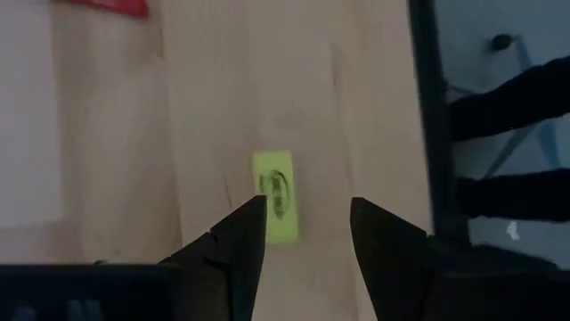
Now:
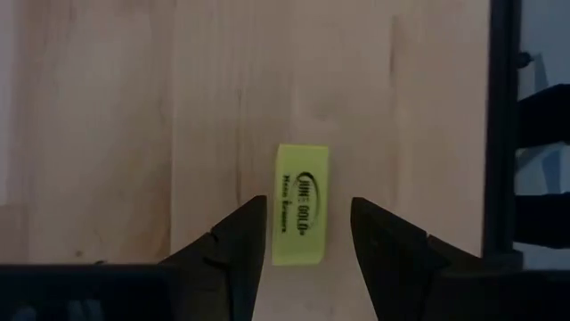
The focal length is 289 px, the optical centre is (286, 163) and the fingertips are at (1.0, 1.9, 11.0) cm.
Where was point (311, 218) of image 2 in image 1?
[284, 206]
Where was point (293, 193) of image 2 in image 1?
[268, 188]
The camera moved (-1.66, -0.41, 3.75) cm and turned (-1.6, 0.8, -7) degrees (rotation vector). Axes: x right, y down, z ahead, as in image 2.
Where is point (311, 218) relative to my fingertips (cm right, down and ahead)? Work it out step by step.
Match in image 1: (284, 206)
Lens distortion: small
With the camera's turn undone = (284, 206) rotated by (1.6, -0.8, 7) degrees = (275, 197)
Shift in x = 275 - 311 = -36 px
Pixels from centre = 275 - 286 = -11 px
Depth = (focal length * move right - pixels from centre * move ahead) / shift = (289 * (-1.66) - (-11) * 3.75) / (-36) = (-479.74 - (-41.25)) / (-36) = -438.49 / (-36) = 12.2 cm
Right of the camera = (x - centre x) * depth / focal length = (311 - 286) * 12.2 / 289 = 1.1 cm
Down from the camera = (y - centre y) * depth / focal length = (218 - 163) * 12.2 / 289 = 2.3 cm
From the fingertips = (right, down, depth) - fingertips = (1.1, 2.3, 12.2) - (1.0, 1.9, 11.0) = (0.1, 0.4, 1.2) cm
Between the fingers? maybe
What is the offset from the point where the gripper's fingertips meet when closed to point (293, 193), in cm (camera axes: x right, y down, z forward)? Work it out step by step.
Match in image 1: (268, 188)
Lens distortion: small
With the camera's turn undone = (268, 188) rotated by (1.6, -0.8, 7) degrees = (262, 177)
Shift in x = 262 - 293 = -31 px
Pixels from centre = 262 - 286 = -24 px
Depth = (focal length * move right - pixels from centre * move ahead) / shift = (289 * (-1.66) - (-24) * 3.75) / (-31) = (-479.74 - (-90)) / (-31) = -389.74 / (-31) = 12.6 cm
Right of the camera = (x - centre x) * depth / focal length = (293 - 286) * 12.6 / 289 = 0.3 cm
Down from the camera = (y - centre y) * depth / focal length = (193 - 163) * 12.6 / 289 = 1.3 cm
From the fingertips = (right, down, depth) - fingertips = (0.3, 1.3, 12.6) - (1.0, 1.9, 11.0) = (-0.7, -0.6, 1.6) cm
Between the fingers? no
